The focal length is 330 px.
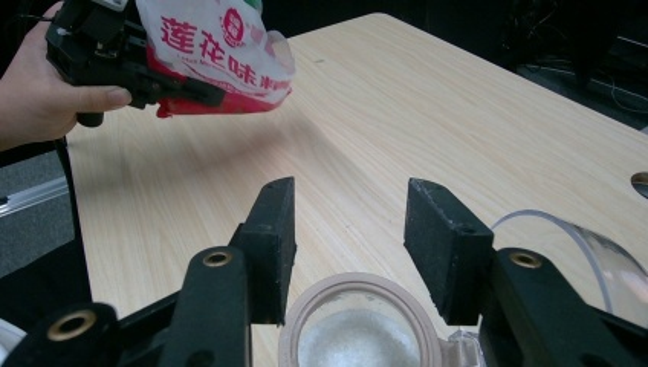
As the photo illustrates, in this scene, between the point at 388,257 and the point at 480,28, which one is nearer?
the point at 388,257

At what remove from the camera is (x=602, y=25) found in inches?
51.56

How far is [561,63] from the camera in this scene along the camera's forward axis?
5.192 feet

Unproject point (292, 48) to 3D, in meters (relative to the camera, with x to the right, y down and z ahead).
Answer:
(-0.054, -0.237, 0.581)

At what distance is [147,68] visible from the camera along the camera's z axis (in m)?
0.290

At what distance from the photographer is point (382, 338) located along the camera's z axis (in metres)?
0.193

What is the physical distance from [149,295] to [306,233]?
14.5 cm

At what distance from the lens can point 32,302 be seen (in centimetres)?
36.4

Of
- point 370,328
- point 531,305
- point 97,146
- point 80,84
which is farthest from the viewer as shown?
point 97,146

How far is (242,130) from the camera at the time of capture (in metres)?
0.428

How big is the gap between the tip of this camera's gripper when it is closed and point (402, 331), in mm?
112

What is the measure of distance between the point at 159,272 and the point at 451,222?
0.289m

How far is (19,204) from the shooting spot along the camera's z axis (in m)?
1.185

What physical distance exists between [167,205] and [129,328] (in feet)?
1.017

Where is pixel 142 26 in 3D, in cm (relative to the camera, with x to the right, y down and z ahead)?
(-15.5, -13.5, 28.4)

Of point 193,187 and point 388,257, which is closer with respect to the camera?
point 388,257

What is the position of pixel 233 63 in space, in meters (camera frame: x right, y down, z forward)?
(-0.087, -0.116, 0.320)

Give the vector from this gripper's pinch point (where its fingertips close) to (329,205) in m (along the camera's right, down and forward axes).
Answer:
(-0.003, 0.016, 0.226)

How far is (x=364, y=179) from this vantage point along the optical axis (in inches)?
14.19

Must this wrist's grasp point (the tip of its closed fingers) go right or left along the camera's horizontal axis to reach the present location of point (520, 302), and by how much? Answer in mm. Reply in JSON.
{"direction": "right", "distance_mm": 26}

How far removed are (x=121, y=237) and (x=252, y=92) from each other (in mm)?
195

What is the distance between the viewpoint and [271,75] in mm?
352

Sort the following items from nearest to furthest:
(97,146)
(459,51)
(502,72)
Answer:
(97,146) < (502,72) < (459,51)

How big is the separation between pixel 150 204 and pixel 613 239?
0.450m

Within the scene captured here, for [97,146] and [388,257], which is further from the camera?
[97,146]

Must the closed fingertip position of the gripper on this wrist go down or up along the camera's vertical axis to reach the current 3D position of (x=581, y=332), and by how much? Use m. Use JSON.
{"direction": "down", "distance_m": 0.016}

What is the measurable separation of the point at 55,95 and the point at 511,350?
0.347m
